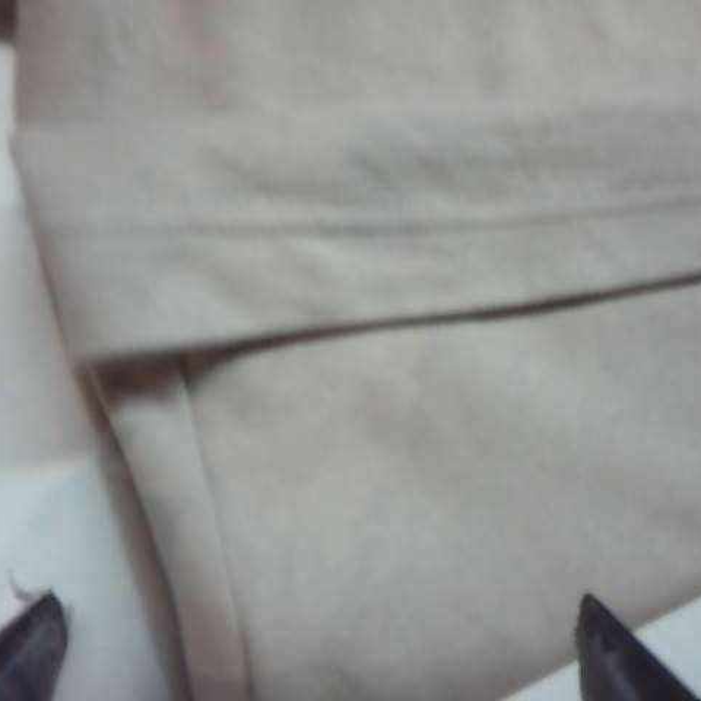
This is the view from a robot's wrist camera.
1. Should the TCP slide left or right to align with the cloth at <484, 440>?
right
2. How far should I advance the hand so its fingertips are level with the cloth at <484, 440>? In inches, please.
2.5
